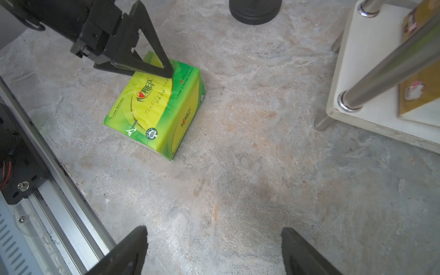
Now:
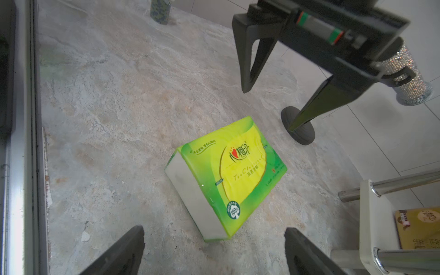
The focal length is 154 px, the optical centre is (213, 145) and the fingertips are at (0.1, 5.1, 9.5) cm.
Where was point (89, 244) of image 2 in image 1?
[111, 203]
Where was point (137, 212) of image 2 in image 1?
[127, 177]
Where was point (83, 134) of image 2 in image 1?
[79, 152]
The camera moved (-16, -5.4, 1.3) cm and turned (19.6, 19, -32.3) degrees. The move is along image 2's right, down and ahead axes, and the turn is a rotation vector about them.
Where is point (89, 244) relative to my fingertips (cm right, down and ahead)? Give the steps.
Match in image 1: (111, 203)
Lens distortion: small
Without the rotation = (111, 203) rotated by (-19.6, -19, 32.3) degrees = (-67, 182)
Parallax in x = -67 - 89 = -156 px
Pixels from centre = -67 - 213 = -280 px
Depth = (focal length × move right - pixels from centre × move ahead) / parallax = (154 × (-16) - (-280) × 1.3) / (-156) = (-2464 - (-364)) / (-156) = -2100 / (-156) = 13.5 cm
Right of the camera ≈ -10.9 cm
Down from the camera ≈ 8.1 cm
From the fingertips = (right, down, depth) - fingertips = (-10.9, 8.1, 13.5) - (0.1, 5.1, 9.5) = (-11.0, 3.0, 4.0) cm
Between the fingers? no
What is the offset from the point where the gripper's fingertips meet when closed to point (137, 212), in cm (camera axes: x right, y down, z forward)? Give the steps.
Match in image 1: (127, 177)
Lens distortion: small
Without the rotation = (127, 177) rotated by (-19.6, -19, 32.3) degrees = (5, 161)
Parallax in x = 5 - 137 = -132 px
Pixels from centre = 5 - 213 = -208 px
Depth = (focal length × move right - pixels from centre × move ahead) / parallax = (154 × (-16) - (-208) × 1.3) / (-132) = (-2464 - (-270.4)) / (-132) = -2193.6 / (-132) = 16.6 cm
Right of the camera ≈ -8.2 cm
Down from the camera ≈ 6.7 cm
From the fingertips = (right, down, depth) - fingertips = (-8.2, 6.7, 16.6) - (0.1, 5.1, 9.5) = (-8.3, 1.6, 7.1) cm
Between the fingers? no
